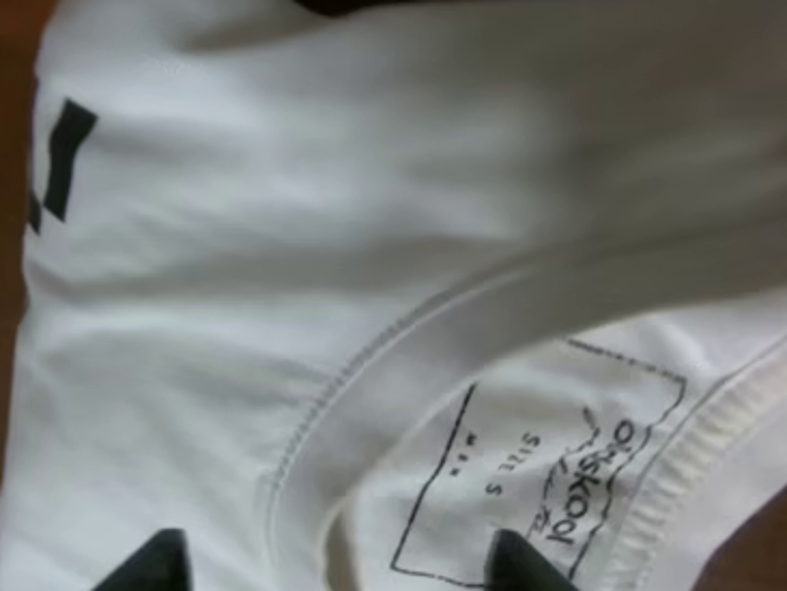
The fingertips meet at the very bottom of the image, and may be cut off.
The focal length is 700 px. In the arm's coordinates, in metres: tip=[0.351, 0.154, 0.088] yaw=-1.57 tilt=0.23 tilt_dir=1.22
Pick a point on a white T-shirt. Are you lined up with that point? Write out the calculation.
White T-shirt: pixel (510, 265)
Going straight down, the gripper lands at: (395, 419)
Offset right in the picture ~ 0.021 m
Offset up in the picture ~ 0.032 m
Picture right, in the arm's axes = (cos(yaw), sin(yaw)) = (cos(-1.57), sin(-1.57)) = (0.001, -1.000)
Picture up, in the arm's axes = (-sin(yaw), cos(yaw)) = (1.000, 0.001)
Move = offset right * picture right + offset up * picture up = 0.021 * (0.001, -1.000) + 0.032 * (1.000, 0.001) = (0.032, -0.021) m
New position = tip + move = (0.351, 0.154) + (0.032, -0.021) = (0.383, 0.133) m
Length of the move = sqrt(0.032**2 + (-0.021)**2) = 0.038 m
Lined up (within 0.02 m)? 0.038 >= 0.02, so no
